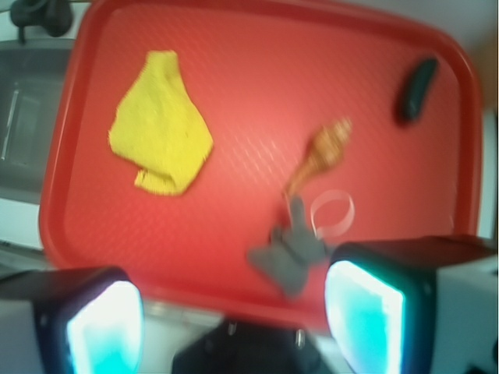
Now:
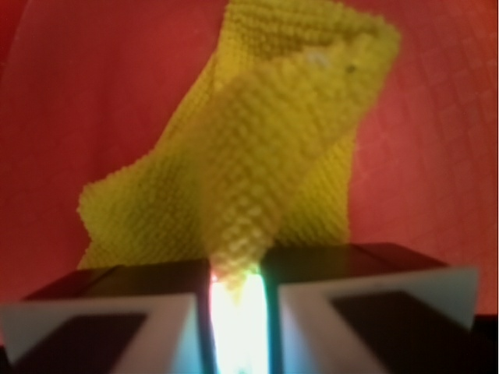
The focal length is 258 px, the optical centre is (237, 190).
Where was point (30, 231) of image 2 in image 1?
[100, 131]
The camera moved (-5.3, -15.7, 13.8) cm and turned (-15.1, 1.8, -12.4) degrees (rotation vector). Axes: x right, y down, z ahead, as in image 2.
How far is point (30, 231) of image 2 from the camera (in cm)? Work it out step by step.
Same point in image 1: (100, 131)
Lens distortion: too large to triangulate
Depth ≈ 7.5 cm
